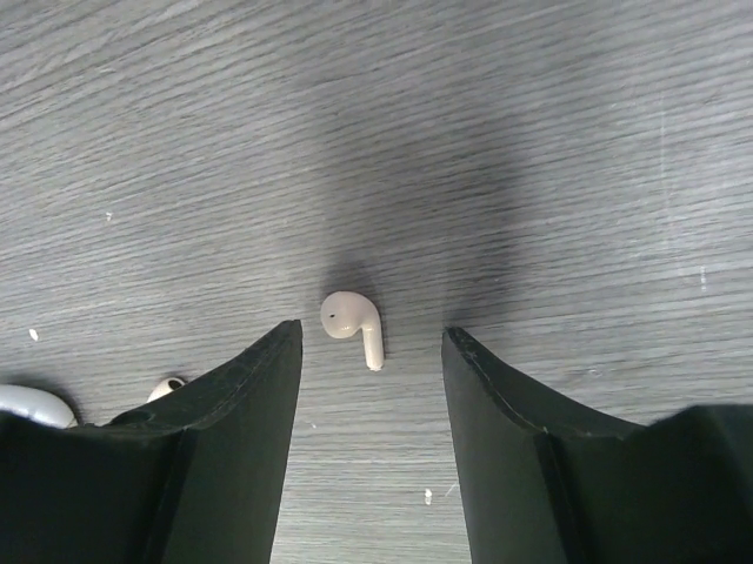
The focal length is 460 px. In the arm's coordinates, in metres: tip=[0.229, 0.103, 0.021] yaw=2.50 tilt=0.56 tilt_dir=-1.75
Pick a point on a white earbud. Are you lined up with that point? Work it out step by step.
White earbud: pixel (348, 311)
Going straight down, the gripper lands at: (372, 332)
Offset right in the picture ≈ -0.006 m
Offset up in the picture ≈ 0.008 m
Picture right, in the arm's axes = (cos(yaw), sin(yaw)) = (cos(2.50), sin(2.50)) = (-0.801, 0.598)
Picture up, in the arm's axes = (-sin(yaw), cos(yaw)) = (-0.598, -0.801)
Move = offset right × picture right + offset up × picture up = -0.006 × (-0.801, 0.598) + 0.008 × (-0.598, -0.801) = (0.000, -0.010) m
New position = tip + move = (0.229, 0.103) + (0.000, -0.010) = (0.229, 0.093) m
Length of the move = √(0.000² + (-0.010)²) = 0.010 m
Lined up (within 0.02 m)? 0.010 < 0.02, so yes
